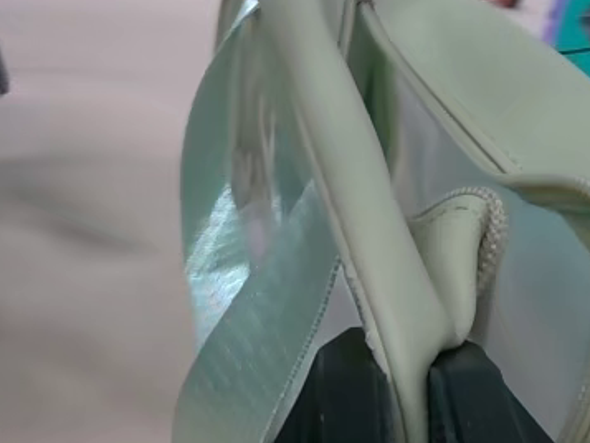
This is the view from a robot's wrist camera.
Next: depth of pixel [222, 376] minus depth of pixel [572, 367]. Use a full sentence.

The additional distance from the camera to pixel [222, 376], beyond pixel [572, 367], is 0.072 m.

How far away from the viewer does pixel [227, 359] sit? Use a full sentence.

Pixel [227, 359] appears at a camera distance of 0.155 m.

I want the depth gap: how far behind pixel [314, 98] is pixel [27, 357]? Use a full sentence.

Pixel [27, 357] is farther from the camera than pixel [314, 98] by 0.156 m.

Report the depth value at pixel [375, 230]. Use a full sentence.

Looking through the camera, pixel [375, 230] is about 0.093 m away.

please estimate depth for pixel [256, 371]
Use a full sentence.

Seen from the camera, pixel [256, 371] lies at a depth of 0.142 m.

